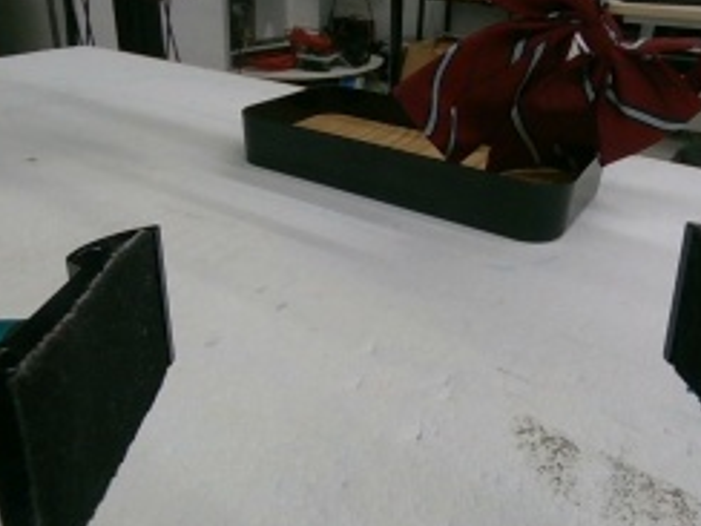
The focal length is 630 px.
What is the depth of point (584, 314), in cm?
24.1
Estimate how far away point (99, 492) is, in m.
0.08
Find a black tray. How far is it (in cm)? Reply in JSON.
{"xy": [524, 211], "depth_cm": 28.9}
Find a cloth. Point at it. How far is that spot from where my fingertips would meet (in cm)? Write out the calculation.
Where the fingertips would meet: at (402, 271), depth ≈ 11.2 cm
Cloth: at (544, 90), depth ≈ 30.0 cm
Ahead = object depth − fingertip depth = 30.0 − 11.2 = 18.8 cm
Right of the fingertips ≈ 8.3 cm
Down from the fingertips ≈ -7.6 cm
Straight-line distance = √(ahead² + right² + down²) = √(18.8² + 8.3² + (-7.6)²) = 21.9 cm
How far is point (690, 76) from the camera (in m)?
0.29
